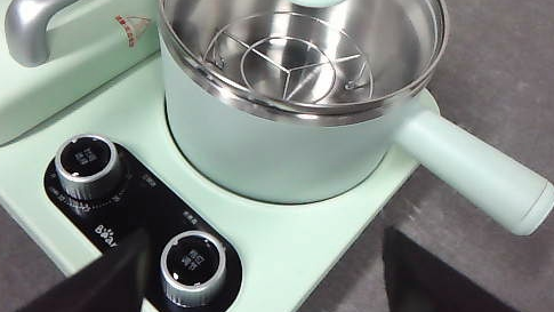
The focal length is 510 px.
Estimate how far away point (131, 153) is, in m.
0.314
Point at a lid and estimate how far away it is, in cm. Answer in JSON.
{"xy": [310, 41], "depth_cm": 33.9}
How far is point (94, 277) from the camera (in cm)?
9.7
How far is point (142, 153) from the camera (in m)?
0.315
